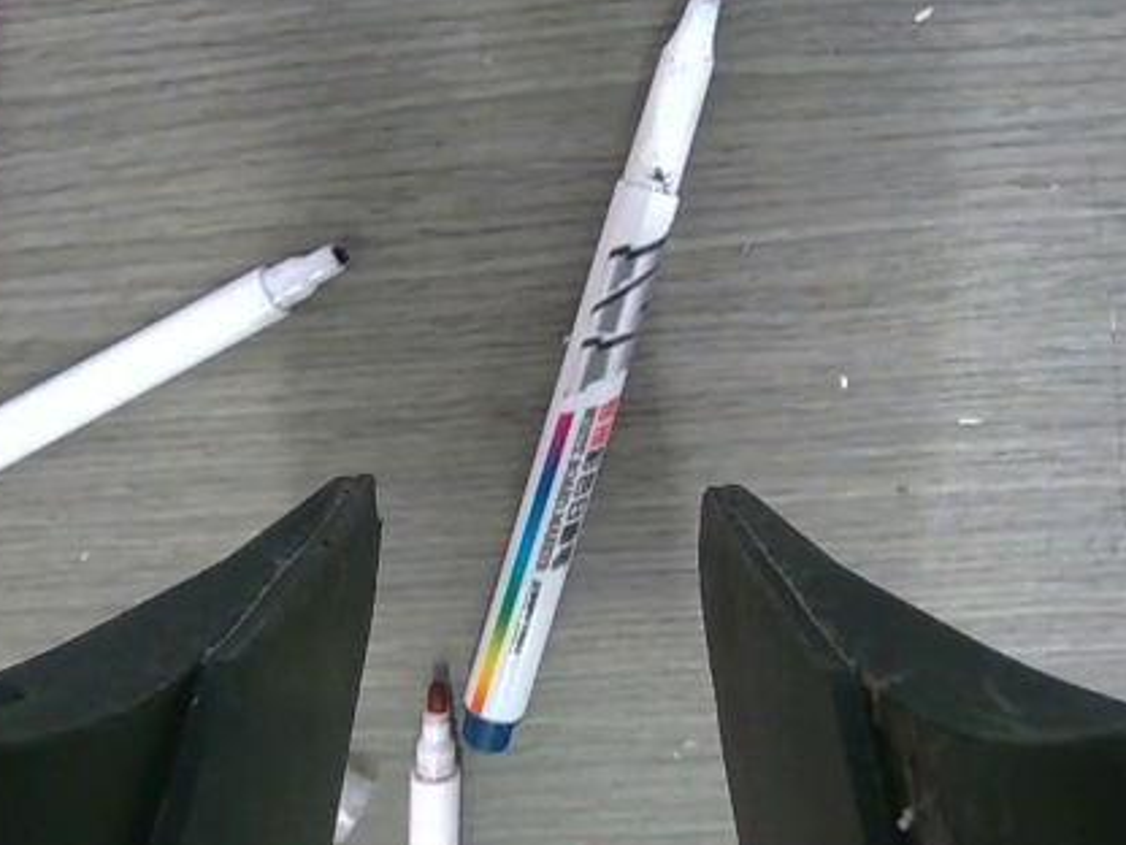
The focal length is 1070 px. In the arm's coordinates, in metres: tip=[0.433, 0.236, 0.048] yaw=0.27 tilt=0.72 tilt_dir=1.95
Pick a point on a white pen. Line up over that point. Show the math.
White pen: pixel (431, 840)
Where the gripper would land: (552, 463)
Offset right in the image ≈ -0.022 m
Offset up in the image ≈ -0.071 m
Image right, in the arm's axes = (cos(yaw), sin(yaw)) = (cos(0.27), sin(0.27)) = (0.964, 0.267)
Image up, in the arm's axes = (-sin(yaw), cos(yaw)) = (-0.267, 0.964)
Move = offset right · image right + offset up · image up = -0.022 · (0.964, 0.267) + (-0.071) · (-0.267, 0.964) = (-0.002, -0.074) m
New position = tip + move = (0.433, 0.236) + (-0.002, -0.074) = (0.431, 0.162) m
Length of the move = √((-0.002)² + (-0.074)²) = 0.074 m
Lined up before the move (within 0.02 m)? 0.074 ≥ 0.02, so no
